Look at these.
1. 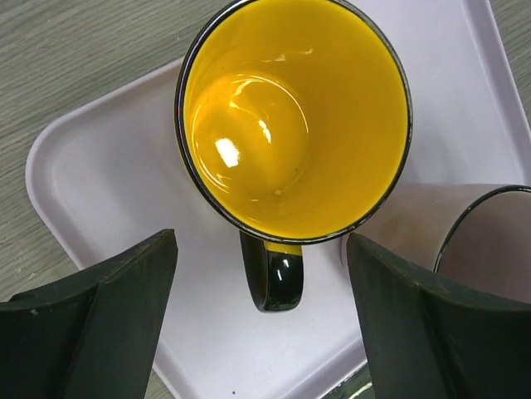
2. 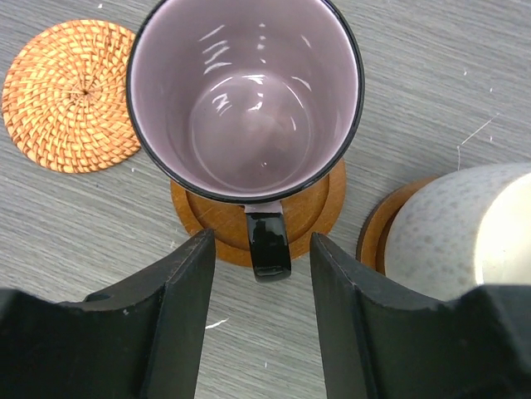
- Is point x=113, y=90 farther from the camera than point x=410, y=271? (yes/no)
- yes
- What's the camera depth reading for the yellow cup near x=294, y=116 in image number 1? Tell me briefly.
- The yellow cup near x=294, y=116 in image number 1 sits about 18.4 cm away.
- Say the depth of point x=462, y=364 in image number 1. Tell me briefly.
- Roughly 6.4 cm from the viewpoint.
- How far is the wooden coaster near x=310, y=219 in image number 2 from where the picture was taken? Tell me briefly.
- The camera is 19.8 cm from the wooden coaster near x=310, y=219 in image number 2.
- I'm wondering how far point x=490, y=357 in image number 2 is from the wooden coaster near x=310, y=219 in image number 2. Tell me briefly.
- It comes to 16.3 cm.
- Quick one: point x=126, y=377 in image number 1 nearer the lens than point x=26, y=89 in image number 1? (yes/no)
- yes
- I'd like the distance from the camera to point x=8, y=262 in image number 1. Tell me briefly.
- Roughly 16.6 cm.
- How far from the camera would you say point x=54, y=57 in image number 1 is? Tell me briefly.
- I'd say 16.4 cm.
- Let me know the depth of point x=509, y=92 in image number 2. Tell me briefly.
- Its depth is about 22.1 cm.
